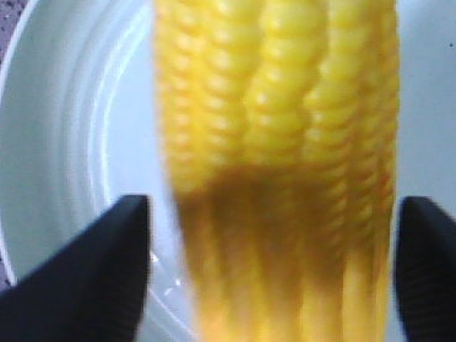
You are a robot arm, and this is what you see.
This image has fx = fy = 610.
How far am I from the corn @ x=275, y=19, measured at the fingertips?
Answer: Roughly 49 millimeters.
